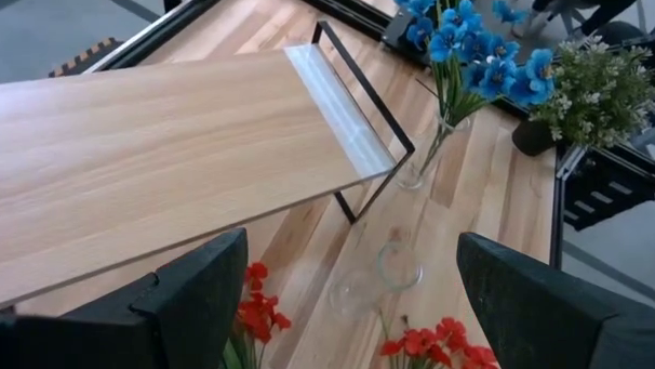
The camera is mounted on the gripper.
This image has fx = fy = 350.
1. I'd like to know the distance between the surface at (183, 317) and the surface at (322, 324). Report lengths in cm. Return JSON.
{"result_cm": 37.6}
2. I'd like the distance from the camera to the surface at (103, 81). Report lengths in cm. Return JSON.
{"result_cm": 33.2}
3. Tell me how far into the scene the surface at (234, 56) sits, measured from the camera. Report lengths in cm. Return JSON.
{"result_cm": 39.5}
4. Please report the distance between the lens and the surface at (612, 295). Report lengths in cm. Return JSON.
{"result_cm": 6.7}
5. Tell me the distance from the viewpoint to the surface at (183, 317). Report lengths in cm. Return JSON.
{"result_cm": 6.8}
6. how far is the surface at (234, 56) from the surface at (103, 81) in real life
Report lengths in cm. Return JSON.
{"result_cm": 13.4}
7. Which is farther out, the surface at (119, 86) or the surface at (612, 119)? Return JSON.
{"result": "surface at (612, 119)"}
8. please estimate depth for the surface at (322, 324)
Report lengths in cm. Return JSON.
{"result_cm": 41.6}
